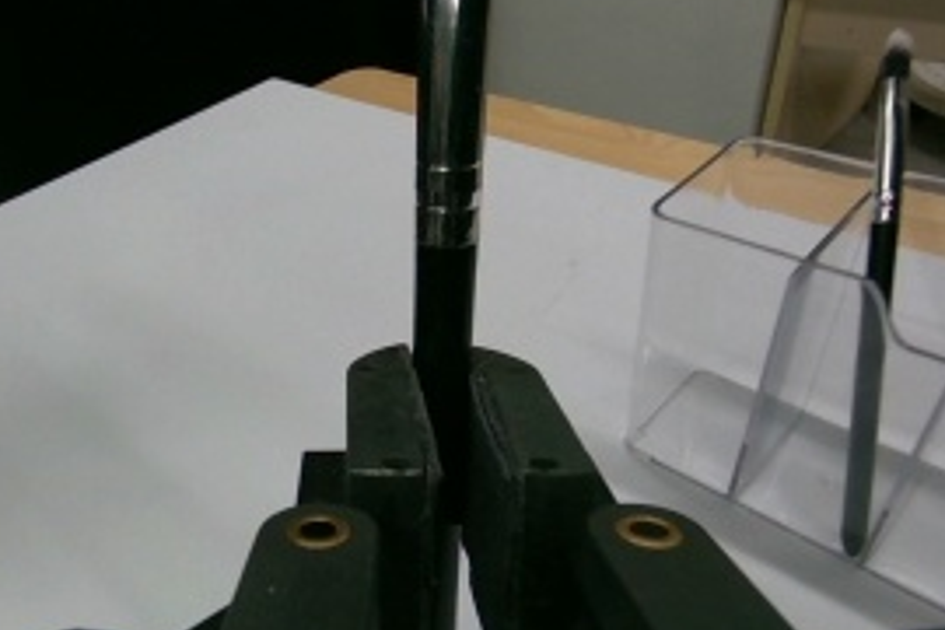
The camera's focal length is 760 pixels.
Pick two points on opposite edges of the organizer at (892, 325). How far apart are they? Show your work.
Physical size: about 11.4 cm
Endpoints: (843, 555), (924, 179)
Size in the image = sqrt((924 - 843)^2 + (555 - 179)^2) = 385 px
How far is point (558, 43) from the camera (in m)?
1.556
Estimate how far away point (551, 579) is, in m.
0.079
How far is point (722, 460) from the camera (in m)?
0.251
